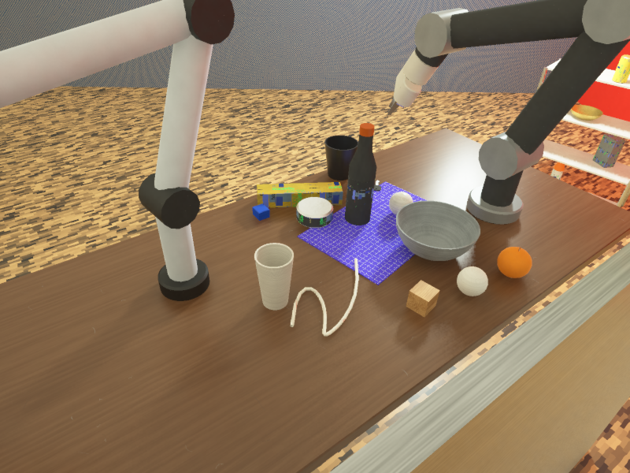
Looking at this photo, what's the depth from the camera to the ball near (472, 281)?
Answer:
85.5cm
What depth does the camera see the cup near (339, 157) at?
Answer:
117.0cm
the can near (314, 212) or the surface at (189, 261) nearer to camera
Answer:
the surface at (189, 261)
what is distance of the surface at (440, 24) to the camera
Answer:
103.3cm
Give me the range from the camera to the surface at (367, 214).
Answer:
104.8cm
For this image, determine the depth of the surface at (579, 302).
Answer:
27.6cm
